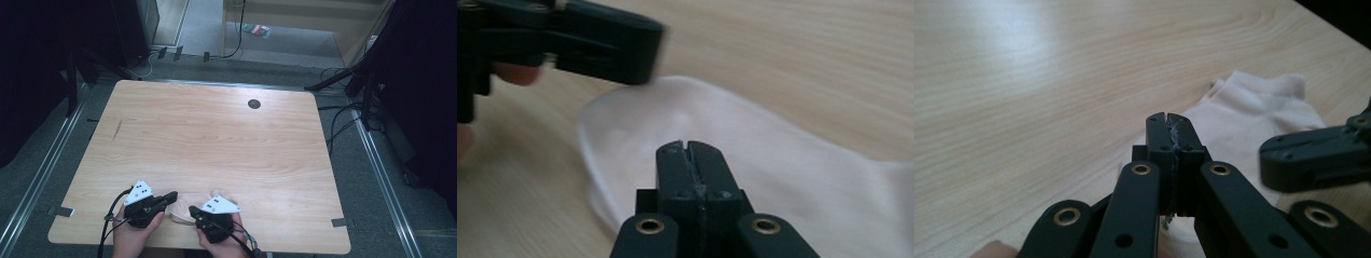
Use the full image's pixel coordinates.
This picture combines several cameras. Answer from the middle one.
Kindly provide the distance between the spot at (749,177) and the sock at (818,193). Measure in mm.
~28 mm
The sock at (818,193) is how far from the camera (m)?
~0.142 m
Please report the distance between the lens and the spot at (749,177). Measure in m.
~0.151 m
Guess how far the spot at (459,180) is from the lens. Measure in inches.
~7.3 in
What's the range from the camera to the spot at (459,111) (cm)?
~12.4 cm
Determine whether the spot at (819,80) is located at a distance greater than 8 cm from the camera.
yes
